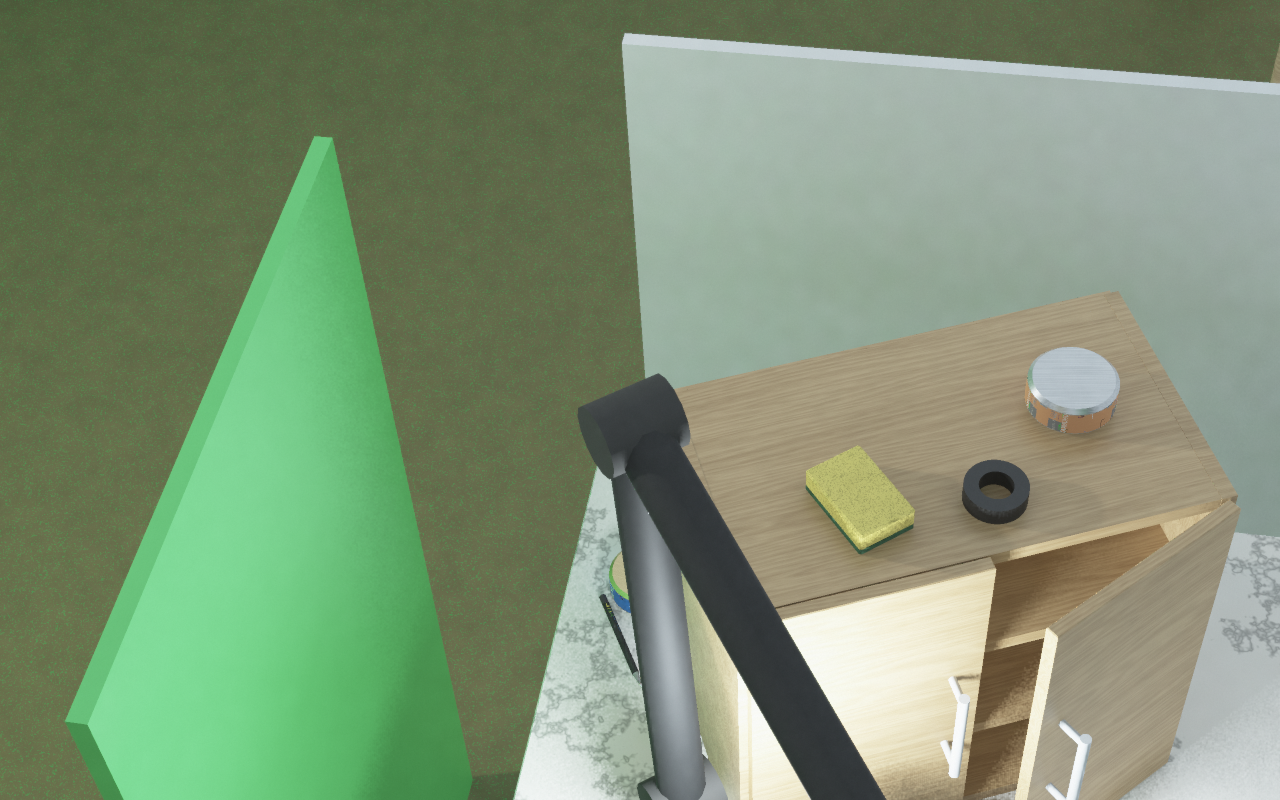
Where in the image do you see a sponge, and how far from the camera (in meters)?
(859, 499), 1.785 meters

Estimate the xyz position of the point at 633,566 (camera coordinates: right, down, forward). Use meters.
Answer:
(-0.005, 0.140, 1.676)

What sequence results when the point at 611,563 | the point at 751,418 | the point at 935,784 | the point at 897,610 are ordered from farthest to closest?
1. the point at 611,563
2. the point at 935,784
3. the point at 751,418
4. the point at 897,610

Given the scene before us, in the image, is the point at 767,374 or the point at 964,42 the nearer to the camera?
the point at 767,374

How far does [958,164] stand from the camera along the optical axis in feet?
7.90

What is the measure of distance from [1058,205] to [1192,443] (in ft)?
2.13

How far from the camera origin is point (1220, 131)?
90.52 inches

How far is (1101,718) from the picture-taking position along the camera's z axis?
190.7cm

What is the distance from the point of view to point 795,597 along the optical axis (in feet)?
5.75

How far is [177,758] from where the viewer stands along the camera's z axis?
186.1cm

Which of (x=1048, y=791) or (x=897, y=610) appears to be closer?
(x=897, y=610)

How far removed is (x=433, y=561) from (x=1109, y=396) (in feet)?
5.81

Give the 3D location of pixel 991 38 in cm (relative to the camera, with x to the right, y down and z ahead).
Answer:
(74.7, -76.8, 423.9)

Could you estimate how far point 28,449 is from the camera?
142.27 inches

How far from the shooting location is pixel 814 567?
5.813 feet

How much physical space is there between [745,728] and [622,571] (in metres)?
0.43

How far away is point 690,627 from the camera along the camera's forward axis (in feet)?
6.76

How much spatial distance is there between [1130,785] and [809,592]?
55.1cm
